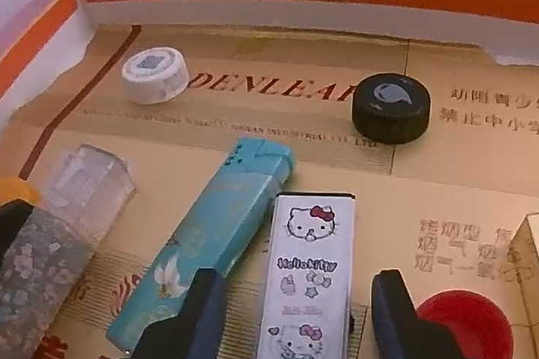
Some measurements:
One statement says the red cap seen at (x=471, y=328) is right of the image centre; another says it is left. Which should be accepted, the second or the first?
the first
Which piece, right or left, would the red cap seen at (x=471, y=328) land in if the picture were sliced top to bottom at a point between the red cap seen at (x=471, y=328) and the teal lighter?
right
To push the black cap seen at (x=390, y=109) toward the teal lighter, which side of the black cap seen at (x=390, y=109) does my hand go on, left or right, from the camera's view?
right
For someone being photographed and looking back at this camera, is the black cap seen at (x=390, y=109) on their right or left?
left
